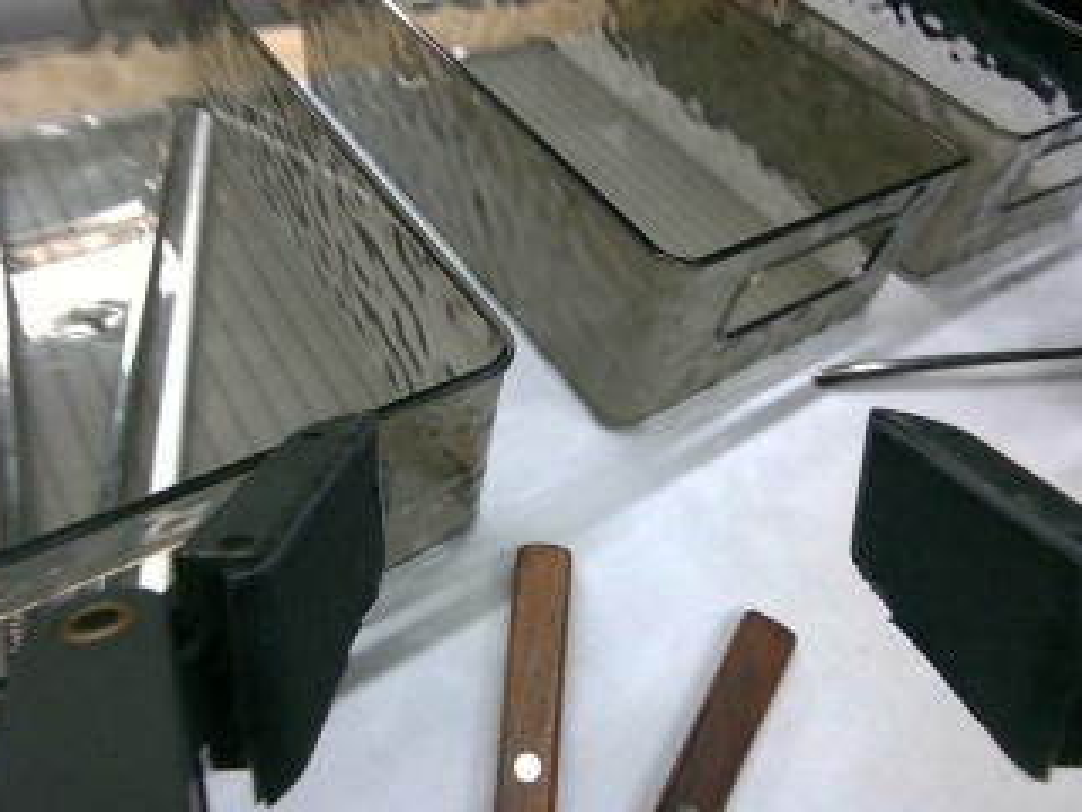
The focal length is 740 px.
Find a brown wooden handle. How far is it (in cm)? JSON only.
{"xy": [762, 647], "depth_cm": 20.3}
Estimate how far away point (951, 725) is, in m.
0.207
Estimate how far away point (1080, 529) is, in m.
0.070
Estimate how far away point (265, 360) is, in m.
0.247
